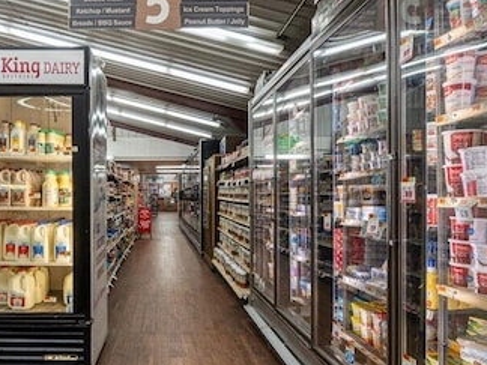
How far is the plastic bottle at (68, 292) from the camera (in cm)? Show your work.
Edge pixels: (68, 273), (68, 312)
Actual size ≈ 30.2 cm
Apparent size = 312 - 273 = 39 px
Focal length ≈ 480 px
Depth = focal length * actual size / apparent size = 480 * 30.2 / 39 = 371.7 cm
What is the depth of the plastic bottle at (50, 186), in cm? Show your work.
Edge pixels: (49, 169), (50, 207)
Actual size ≈ 31.7 cm
Apparent size = sqrt((50 - 49)^2 + (207 - 169)^2) = 38 px
Depth = focal length * actual size / apparent size = 480 * 31.7 / 38 = 400.4 cm
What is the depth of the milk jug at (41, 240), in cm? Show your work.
Edge pixels: (44, 222), (42, 262)
Actual size ≈ 32.2 cm
Apparent size = sqrt((44 - 42)^2 + (262 - 222)^2) = 40 px
Depth = focal length * actual size / apparent size = 480 * 32.2 / 40 = 386.4 cm
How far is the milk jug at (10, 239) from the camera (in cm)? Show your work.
Edge pixels: (11, 222), (9, 261)
Actual size ≈ 30.9 cm
Apparent size = sqrt((11 - 9)^2 + (261 - 222)^2) = 39 px
Depth = focal length * actual size / apparent size = 480 * 30.9 / 39 = 380.3 cm
